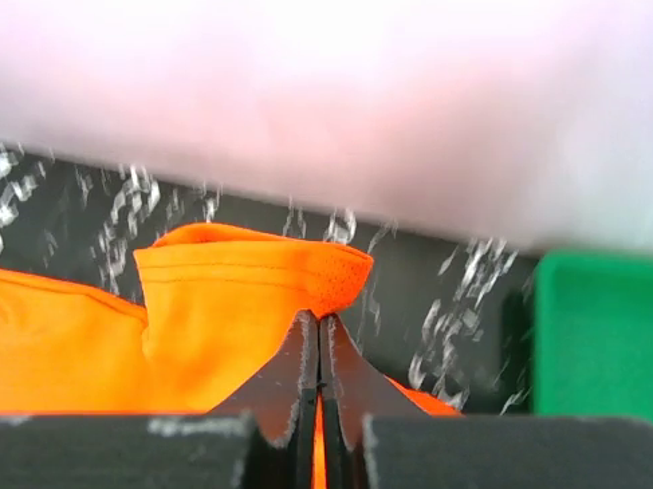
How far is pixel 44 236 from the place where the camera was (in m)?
0.532

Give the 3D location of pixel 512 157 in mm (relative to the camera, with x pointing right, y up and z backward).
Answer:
(131, 61, -370)

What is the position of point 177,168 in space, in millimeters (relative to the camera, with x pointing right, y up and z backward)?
(-149, 76, -526)

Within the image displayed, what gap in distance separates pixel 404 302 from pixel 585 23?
11.29 inches

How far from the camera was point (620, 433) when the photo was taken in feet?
0.108

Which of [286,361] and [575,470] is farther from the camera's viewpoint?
[286,361]

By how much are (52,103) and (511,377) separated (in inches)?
18.56

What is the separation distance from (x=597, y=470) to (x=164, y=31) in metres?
0.362

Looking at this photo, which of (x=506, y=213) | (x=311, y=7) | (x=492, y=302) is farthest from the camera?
(x=492, y=302)

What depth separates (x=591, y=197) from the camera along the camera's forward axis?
0.392 metres

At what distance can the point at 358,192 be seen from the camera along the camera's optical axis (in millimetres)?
478

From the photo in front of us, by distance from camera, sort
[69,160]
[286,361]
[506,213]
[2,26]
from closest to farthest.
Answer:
1. [286,361]
2. [2,26]
3. [506,213]
4. [69,160]

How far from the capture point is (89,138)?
51.4cm

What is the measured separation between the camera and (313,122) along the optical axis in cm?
39.2

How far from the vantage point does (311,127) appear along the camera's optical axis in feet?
1.314

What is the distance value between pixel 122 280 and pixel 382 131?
0.970 feet

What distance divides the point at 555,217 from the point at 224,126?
28.2cm

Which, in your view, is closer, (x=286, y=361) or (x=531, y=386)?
(x=286, y=361)

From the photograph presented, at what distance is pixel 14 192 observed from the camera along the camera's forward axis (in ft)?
1.815

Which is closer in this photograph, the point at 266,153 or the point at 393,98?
the point at 393,98

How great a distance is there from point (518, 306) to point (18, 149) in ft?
1.793

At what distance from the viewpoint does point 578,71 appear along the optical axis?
284mm

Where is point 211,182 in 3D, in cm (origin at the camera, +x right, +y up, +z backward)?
(-11.8, 6.3, -54.1)
